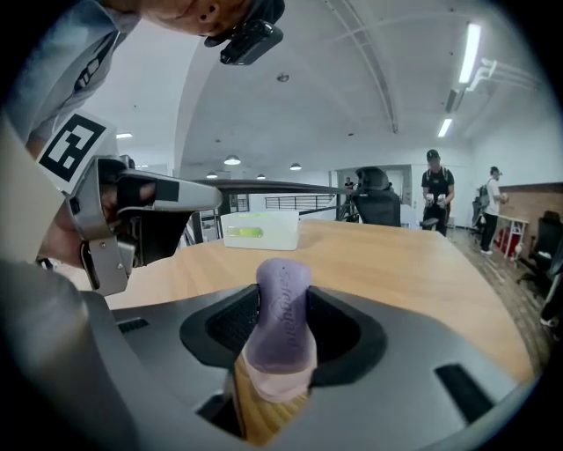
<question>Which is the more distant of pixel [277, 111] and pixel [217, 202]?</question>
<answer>pixel [277, 111]</answer>
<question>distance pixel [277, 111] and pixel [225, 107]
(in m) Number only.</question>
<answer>1.35</answer>
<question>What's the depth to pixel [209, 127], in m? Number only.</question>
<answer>3.11</answer>
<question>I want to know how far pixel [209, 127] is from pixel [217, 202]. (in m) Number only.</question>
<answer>4.56</answer>
